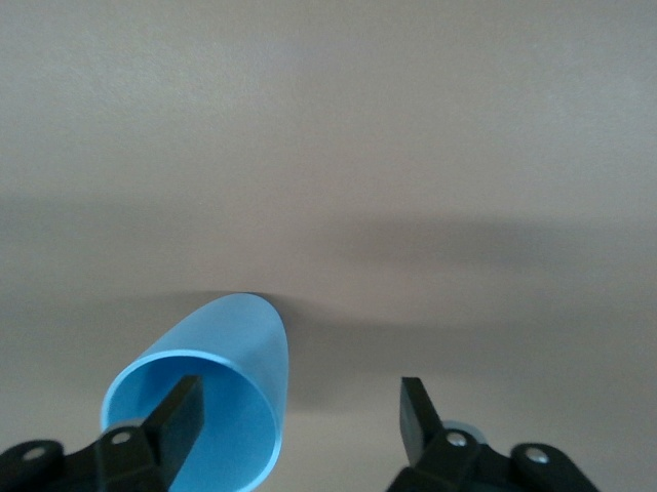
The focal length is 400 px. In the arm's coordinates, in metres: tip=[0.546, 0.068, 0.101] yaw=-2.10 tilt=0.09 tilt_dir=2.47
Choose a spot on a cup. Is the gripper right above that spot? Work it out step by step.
Cup: at (231, 342)
Spot straight below the gripper: (315, 304)
Offset right in the image ≈ -0.035 m
Offset up in the image ≈ 0.012 m (as if seen from straight overhead; perspective puts the point's pixel below the landing spot)
Image right, in the arm's axes = (cos(yaw), sin(yaw)) = (cos(-2.10), sin(-2.10)) = (-0.505, -0.863)
Image up, in the arm's axes = (-sin(yaw), cos(yaw)) = (0.863, -0.505)
Move = offset right × image right + offset up × image up = -0.035 × (-0.505, -0.863) + 0.012 × (0.863, -0.505) = (0.028, 0.024) m
New position = tip + move = (0.546, 0.068) + (0.028, 0.024) = (0.574, 0.092) m
Length of the move = √(0.028² + 0.024²) = 0.037 m
Lined up (within 0.02 m)? 0.037 ≥ 0.02, so no
